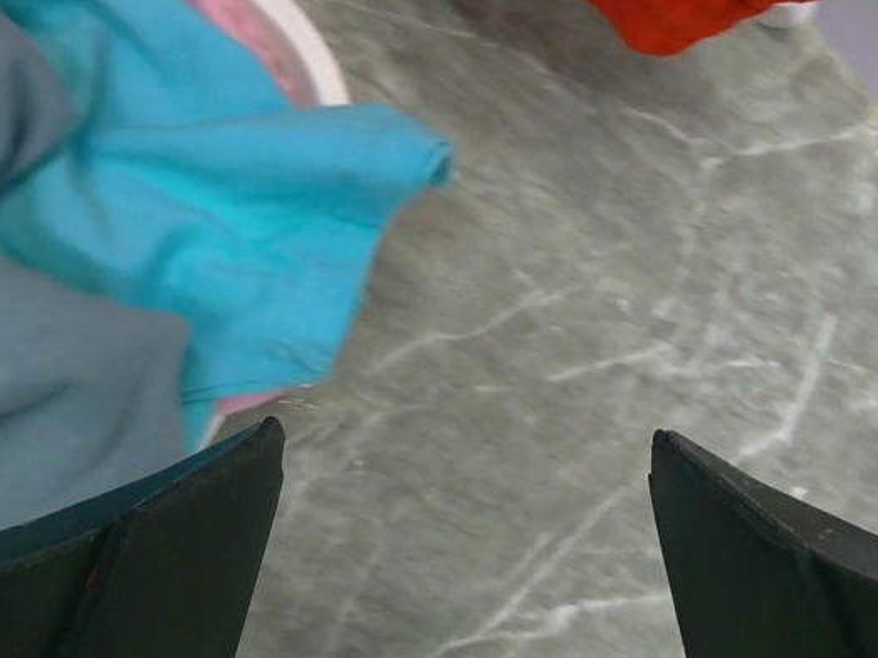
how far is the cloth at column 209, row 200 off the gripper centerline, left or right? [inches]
left 3.4 in
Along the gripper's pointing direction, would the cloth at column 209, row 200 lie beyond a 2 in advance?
yes
